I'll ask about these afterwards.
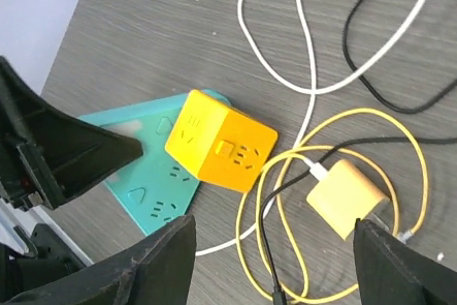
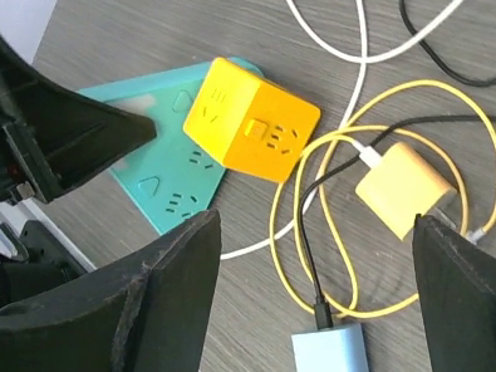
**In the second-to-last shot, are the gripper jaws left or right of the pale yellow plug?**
left

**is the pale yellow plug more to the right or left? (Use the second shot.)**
right

